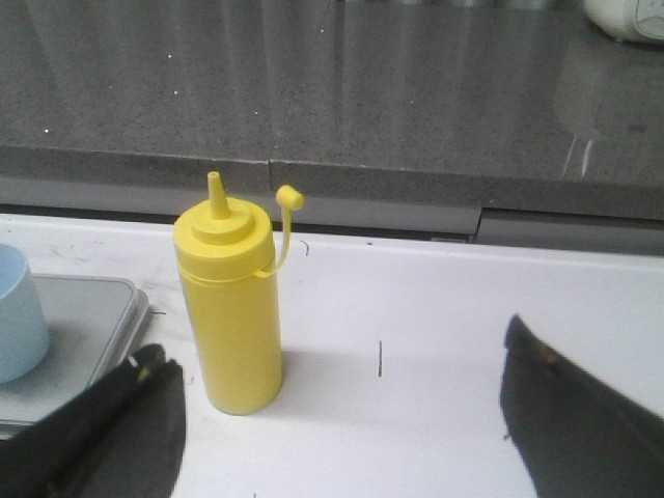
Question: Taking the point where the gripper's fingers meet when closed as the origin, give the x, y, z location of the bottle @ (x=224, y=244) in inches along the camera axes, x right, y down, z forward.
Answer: (-2.5, -1.1, 7.2)

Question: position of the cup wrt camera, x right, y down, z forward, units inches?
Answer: (-8.1, 2.5, 13.7)

